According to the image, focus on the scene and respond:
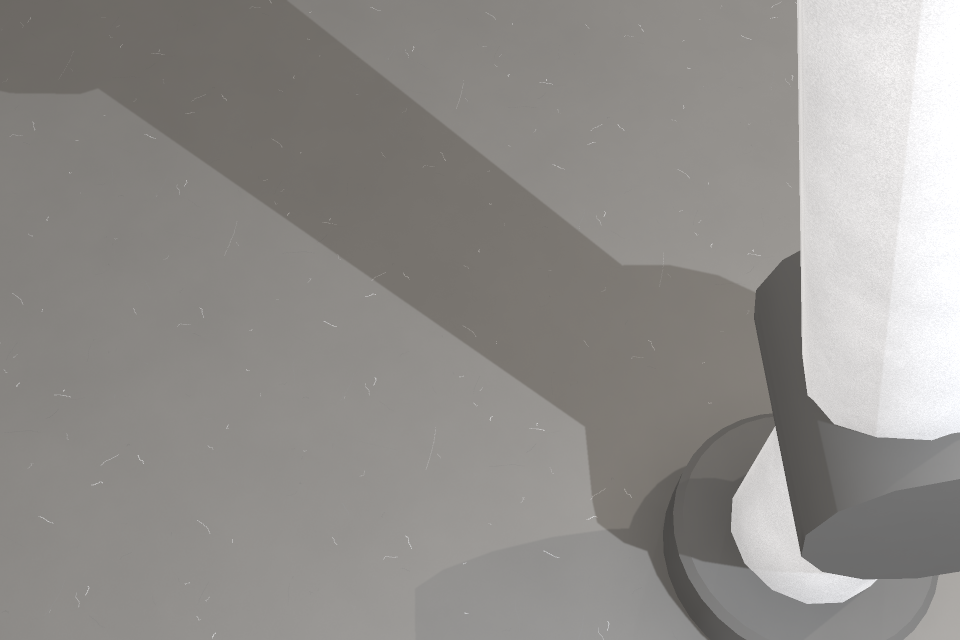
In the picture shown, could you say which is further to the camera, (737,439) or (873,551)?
(737,439)

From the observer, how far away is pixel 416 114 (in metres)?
0.742

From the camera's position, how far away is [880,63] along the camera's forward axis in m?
0.256

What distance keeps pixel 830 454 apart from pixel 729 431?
0.175 m

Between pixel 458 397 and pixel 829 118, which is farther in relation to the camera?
pixel 458 397

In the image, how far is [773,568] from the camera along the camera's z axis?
1.752ft

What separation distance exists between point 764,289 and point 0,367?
1.344 ft

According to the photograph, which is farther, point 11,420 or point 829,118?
point 11,420

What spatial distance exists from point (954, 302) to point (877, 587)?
0.888 ft

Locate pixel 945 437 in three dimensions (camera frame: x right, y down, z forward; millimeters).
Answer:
(159, 40, 395)

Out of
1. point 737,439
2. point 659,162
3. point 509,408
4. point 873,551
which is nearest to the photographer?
point 873,551

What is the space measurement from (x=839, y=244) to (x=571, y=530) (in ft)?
1.000

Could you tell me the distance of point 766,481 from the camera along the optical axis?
1.667 feet

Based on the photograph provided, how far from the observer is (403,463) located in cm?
61.0

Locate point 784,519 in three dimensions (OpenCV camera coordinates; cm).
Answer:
(13.2, 8.7, 50.2)

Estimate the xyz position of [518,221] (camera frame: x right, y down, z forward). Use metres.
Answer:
(0.023, -0.060, 0.700)

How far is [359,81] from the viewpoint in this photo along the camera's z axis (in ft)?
2.476

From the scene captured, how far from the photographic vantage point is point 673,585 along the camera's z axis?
57.7 cm

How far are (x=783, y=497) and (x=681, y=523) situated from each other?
80 mm

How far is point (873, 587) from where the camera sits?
0.550 m

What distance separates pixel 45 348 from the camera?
2.086 ft

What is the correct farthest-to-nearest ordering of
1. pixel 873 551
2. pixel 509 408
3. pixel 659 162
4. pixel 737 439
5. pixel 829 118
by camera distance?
pixel 659 162 → pixel 509 408 → pixel 737 439 → pixel 873 551 → pixel 829 118

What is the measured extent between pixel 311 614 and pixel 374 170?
0.281 m
